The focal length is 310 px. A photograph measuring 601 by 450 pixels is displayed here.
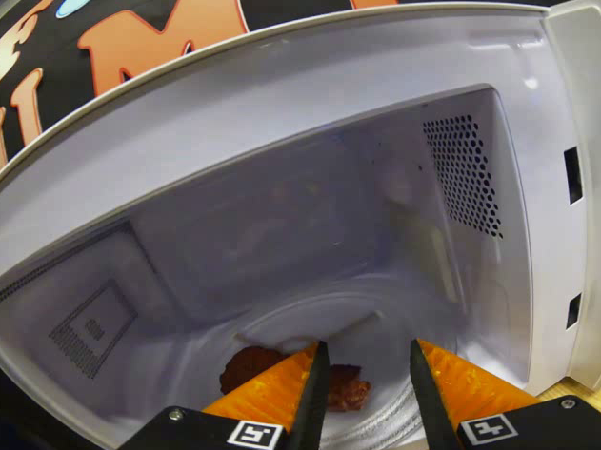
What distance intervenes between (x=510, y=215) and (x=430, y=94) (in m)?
0.057

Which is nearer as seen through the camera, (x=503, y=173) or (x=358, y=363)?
(x=503, y=173)

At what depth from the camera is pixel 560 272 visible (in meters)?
0.086

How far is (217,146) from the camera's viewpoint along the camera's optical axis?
69mm

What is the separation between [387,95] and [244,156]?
0.039m

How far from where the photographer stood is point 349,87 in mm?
66

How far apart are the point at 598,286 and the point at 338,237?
260 millimetres

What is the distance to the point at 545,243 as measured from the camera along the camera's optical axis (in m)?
0.081

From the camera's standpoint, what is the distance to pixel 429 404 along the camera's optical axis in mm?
82

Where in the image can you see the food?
[293, 374]

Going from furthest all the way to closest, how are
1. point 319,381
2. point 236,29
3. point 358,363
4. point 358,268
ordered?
1. point 236,29
2. point 358,268
3. point 358,363
4. point 319,381

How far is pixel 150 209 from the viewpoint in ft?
1.000

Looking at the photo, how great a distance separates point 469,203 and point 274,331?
238 mm

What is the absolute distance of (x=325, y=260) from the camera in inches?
13.16

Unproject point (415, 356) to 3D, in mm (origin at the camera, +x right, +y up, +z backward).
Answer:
(50, -70, -120)

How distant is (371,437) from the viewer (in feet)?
0.453

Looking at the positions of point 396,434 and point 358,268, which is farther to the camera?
point 358,268

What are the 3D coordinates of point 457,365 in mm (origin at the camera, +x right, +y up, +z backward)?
(62, -69, -101)
